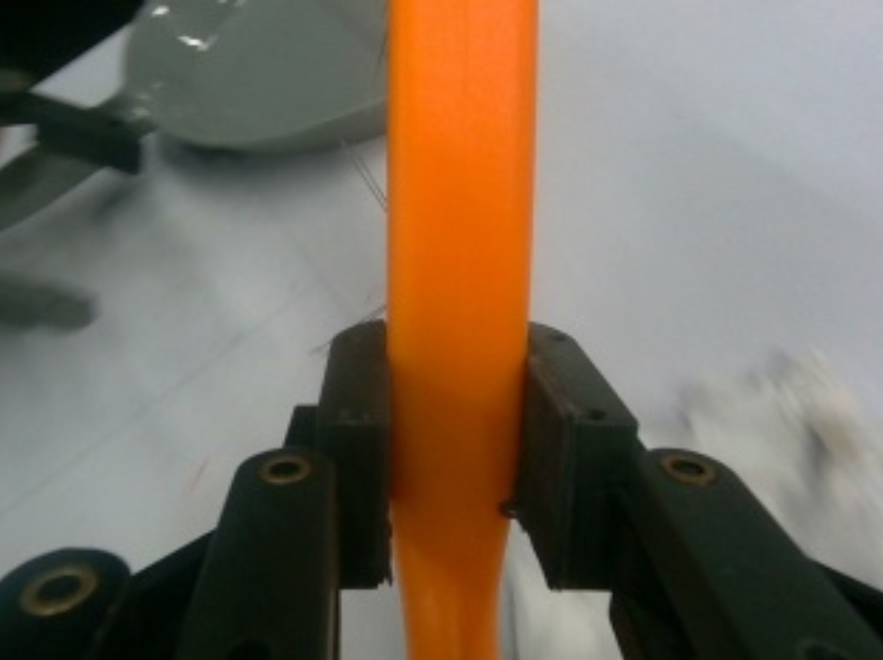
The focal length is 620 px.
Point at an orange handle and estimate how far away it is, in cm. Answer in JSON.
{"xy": [461, 212], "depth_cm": 8.7}
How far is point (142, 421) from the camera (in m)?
0.246
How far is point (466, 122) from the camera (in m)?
0.085
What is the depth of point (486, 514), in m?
0.095
